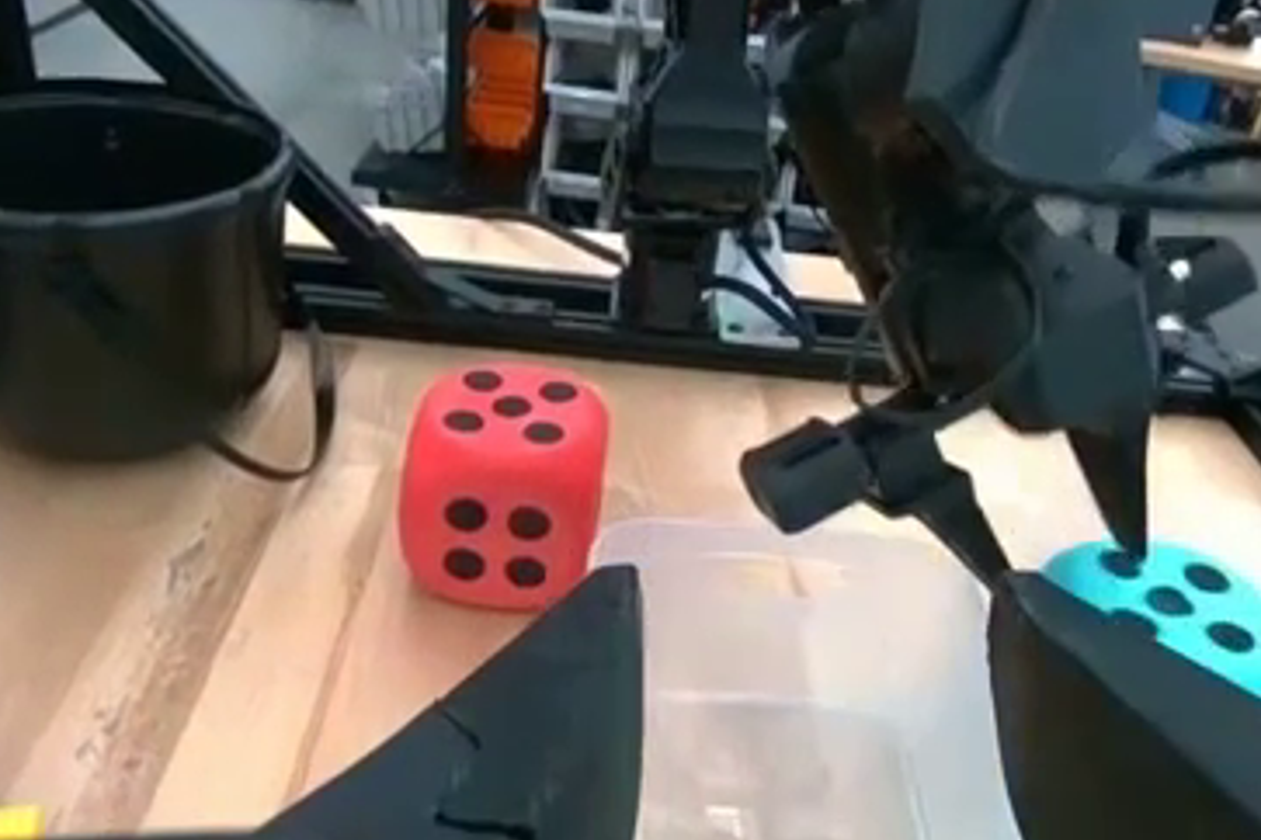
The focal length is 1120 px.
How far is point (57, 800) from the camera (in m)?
0.37
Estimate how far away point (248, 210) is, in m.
0.48
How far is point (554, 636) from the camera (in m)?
0.09
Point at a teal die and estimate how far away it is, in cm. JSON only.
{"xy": [1172, 595], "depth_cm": 41.1}
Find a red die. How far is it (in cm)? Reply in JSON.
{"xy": [498, 505], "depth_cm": 44.2}
